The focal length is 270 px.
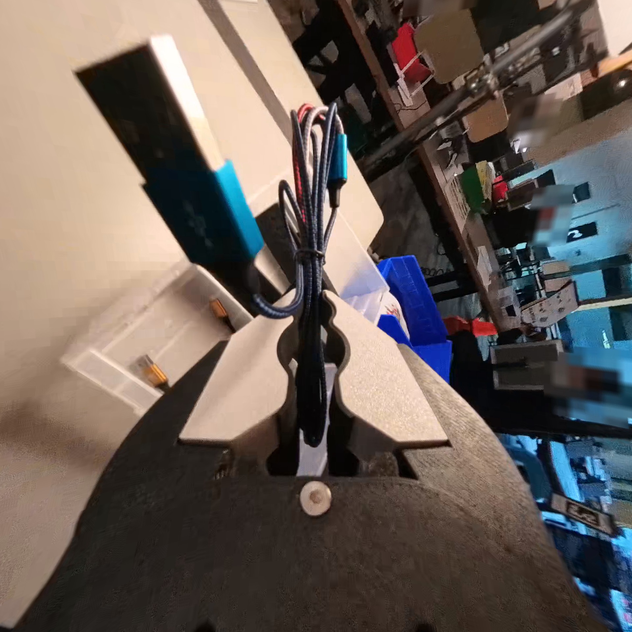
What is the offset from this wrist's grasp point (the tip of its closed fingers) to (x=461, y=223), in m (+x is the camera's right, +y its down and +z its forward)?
(0.928, -0.577, 1.536)

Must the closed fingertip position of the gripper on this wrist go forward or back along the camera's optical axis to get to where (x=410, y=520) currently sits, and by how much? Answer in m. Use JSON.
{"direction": "back", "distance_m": 0.106}

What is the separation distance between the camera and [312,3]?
241.6cm

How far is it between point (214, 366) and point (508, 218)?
4115 millimetres

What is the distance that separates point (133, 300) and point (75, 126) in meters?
0.166

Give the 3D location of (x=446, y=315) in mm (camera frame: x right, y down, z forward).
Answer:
(1679, -11, 3403)

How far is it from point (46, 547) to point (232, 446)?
246 millimetres

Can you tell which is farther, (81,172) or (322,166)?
(81,172)

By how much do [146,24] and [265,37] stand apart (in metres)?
0.237

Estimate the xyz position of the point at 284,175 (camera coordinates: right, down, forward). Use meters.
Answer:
(-0.050, -0.224, 0.424)

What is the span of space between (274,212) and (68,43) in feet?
0.781

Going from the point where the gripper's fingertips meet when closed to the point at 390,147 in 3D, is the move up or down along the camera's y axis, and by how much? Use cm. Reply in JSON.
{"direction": "up", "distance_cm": 35.9}

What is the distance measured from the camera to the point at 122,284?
0.807ft

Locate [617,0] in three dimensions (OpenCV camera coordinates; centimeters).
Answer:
(38.1, -39.8, 33.5)

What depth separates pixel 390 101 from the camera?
1333 millimetres

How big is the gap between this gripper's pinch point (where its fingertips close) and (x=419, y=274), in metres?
0.525

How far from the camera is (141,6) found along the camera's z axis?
31.2 cm

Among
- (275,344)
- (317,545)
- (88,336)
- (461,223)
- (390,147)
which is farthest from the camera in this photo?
(461,223)

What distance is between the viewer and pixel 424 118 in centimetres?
52.9

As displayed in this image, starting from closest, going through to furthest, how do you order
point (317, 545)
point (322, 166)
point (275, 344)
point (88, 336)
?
point (317, 545) → point (275, 344) → point (322, 166) → point (88, 336)

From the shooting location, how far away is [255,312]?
33.3cm

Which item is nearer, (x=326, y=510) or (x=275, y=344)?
(x=326, y=510)

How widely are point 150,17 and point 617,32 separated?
590 mm

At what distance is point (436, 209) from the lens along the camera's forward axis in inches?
66.72

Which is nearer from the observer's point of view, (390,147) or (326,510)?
(326,510)

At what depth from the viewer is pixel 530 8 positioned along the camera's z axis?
1149 mm

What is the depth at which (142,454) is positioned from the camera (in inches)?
2.39
